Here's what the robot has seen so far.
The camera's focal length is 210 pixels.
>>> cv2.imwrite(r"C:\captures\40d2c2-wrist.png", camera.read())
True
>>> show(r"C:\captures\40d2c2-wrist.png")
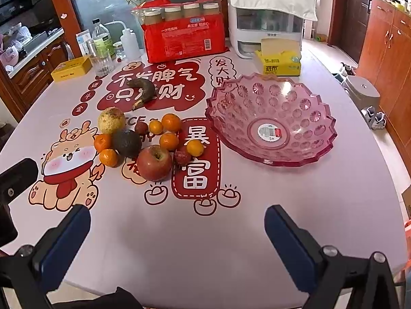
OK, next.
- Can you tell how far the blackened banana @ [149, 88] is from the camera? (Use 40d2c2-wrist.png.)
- It's about 56.5 cm away.
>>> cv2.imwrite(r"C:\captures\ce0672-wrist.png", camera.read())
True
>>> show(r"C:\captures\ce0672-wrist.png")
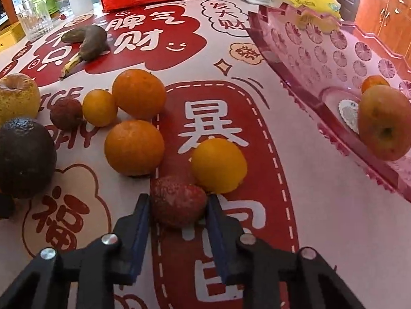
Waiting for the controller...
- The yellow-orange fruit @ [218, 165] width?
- Something like 3.3 cm.
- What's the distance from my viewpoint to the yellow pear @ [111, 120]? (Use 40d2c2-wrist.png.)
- Around 45.7 cm.
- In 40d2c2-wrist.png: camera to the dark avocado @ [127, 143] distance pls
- I'd say 41.0 cm.
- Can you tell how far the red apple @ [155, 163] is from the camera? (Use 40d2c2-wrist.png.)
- I'd estimate 36.2 cm.
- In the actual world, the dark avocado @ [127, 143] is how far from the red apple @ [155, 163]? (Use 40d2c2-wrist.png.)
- Best guess: 8.6 cm.
